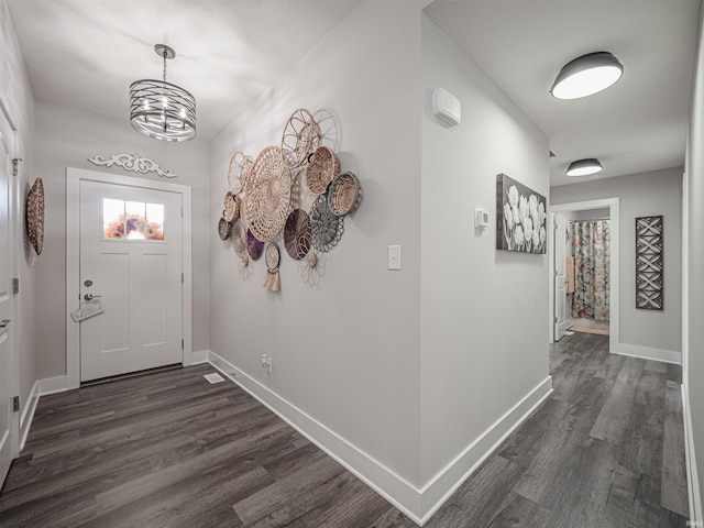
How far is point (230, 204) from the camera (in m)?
3.129
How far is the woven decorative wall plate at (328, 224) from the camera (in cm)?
204.5
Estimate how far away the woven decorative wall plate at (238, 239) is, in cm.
311.5
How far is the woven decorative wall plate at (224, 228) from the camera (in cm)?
332.2
